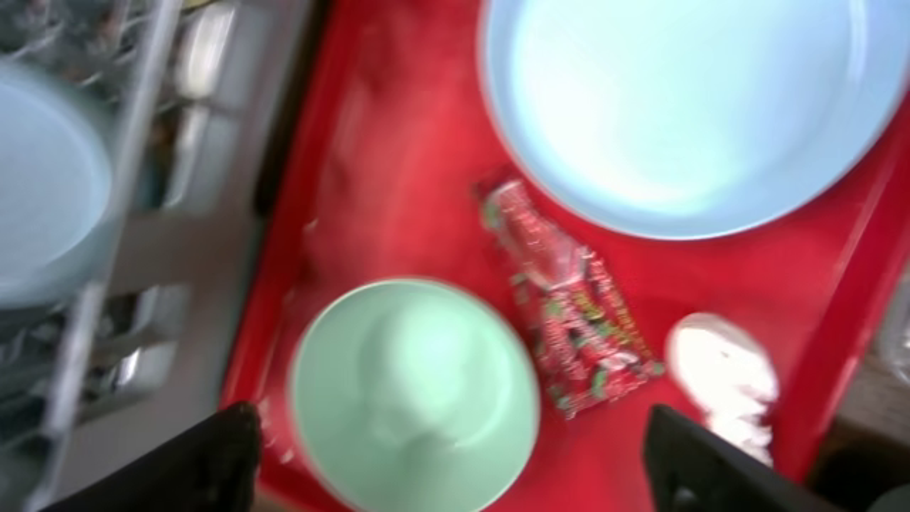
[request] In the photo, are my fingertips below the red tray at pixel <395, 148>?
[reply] Yes.
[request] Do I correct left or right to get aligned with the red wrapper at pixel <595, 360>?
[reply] right
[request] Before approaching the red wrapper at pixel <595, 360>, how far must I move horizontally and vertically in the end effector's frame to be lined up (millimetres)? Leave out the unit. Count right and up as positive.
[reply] (76, -82)
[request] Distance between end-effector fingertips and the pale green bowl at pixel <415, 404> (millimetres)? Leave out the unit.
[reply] 176
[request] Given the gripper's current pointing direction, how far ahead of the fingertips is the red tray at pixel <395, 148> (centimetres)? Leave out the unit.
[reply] 18.8
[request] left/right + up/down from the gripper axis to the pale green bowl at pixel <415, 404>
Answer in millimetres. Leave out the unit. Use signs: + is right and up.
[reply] (-21, -116)
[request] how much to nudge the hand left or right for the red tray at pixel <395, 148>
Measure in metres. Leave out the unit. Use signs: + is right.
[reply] -0.032
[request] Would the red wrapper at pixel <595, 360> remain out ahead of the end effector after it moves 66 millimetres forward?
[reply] Yes.
